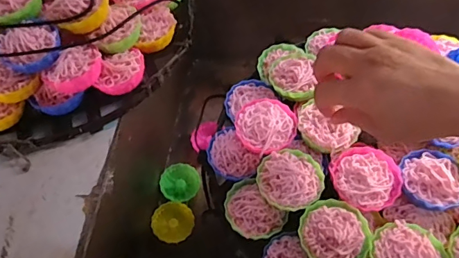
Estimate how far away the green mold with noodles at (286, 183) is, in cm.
40.3
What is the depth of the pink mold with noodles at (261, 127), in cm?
43.2
